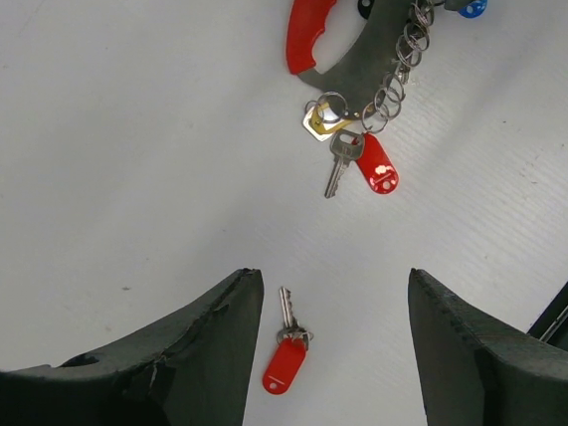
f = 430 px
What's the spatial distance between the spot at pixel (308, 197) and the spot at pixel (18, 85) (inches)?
approximately 9.4 in
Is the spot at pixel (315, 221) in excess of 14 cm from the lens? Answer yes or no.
yes
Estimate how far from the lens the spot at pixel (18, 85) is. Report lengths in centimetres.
approximately 35.7 cm
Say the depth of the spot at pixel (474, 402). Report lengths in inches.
approximately 2.9 in
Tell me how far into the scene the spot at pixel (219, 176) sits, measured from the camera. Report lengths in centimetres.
approximately 34.1 cm
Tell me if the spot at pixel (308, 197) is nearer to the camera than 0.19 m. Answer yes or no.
no
